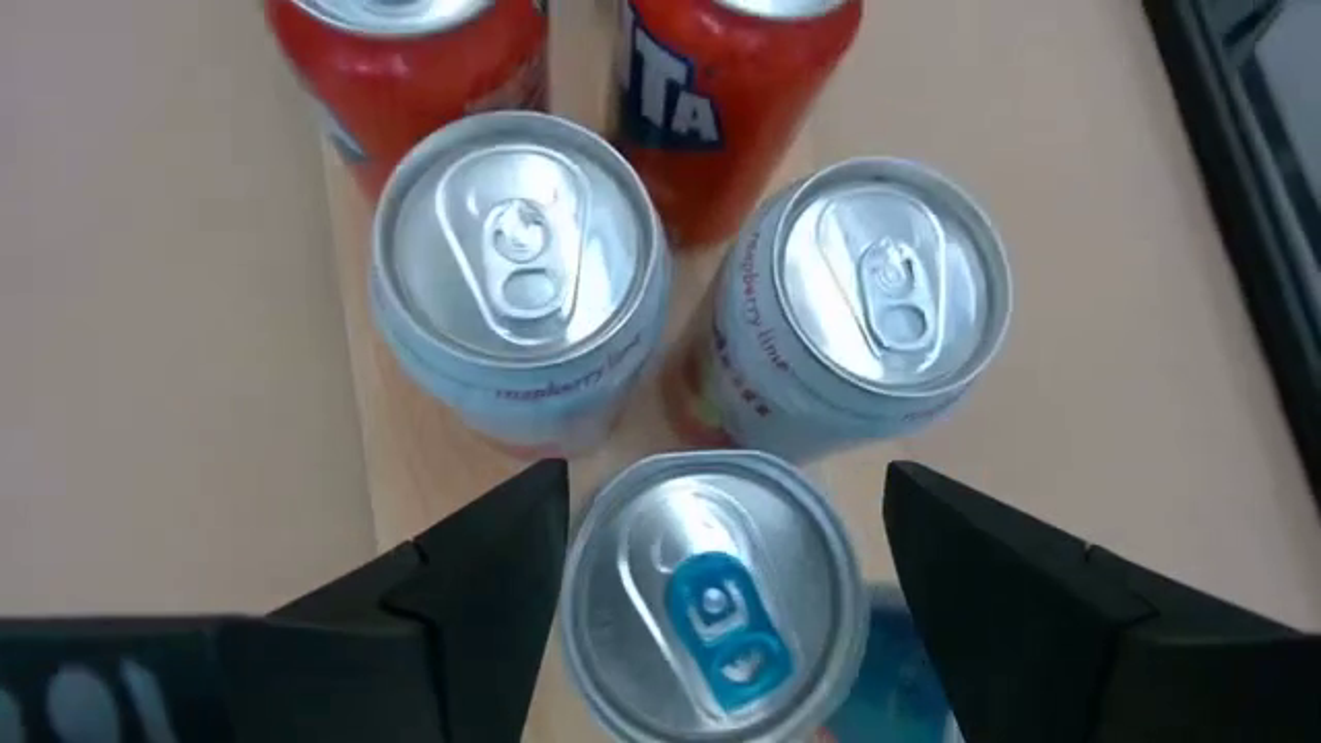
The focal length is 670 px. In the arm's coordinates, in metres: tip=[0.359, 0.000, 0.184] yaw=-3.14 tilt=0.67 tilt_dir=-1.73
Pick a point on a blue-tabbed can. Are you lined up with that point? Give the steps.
Blue-tabbed can: at (711, 589)
Spot straight below the gripper: (736, 488)
Error right in the image ≈ -0.005 m
Error up in the image ≈ -0.016 m
Image right, in the arm's axes = (cos(yaw), sin(yaw)) = (cos(-3.14), sin(-3.14)) = (-1.000, -0.002)
Image up, in the arm's axes = (-sin(yaw), cos(yaw)) = (0.002, -1.000)
Move = error right × image right + error up × image up = -0.005 × (-1.000, -0.002) + (-0.016) × (0.002, -1.000) = (0.005, 0.016) m
Target = tip + move = (0.359, 0.000) + (0.005, 0.016) = (0.364, 0.016) m
Length of the move = √(0.005² + 0.016²) = 0.017 m
Lined up (within 0.02 m)? 0.017 < 0.02, so yes
